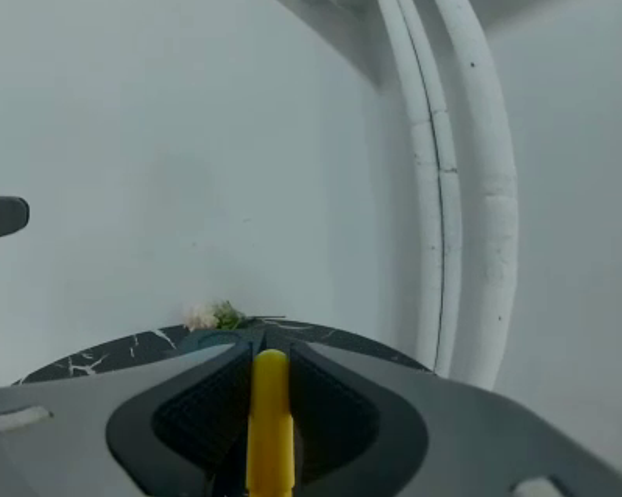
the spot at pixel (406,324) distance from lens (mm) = 947
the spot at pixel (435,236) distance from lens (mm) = 585
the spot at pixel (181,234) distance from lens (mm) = 565
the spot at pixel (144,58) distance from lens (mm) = 444
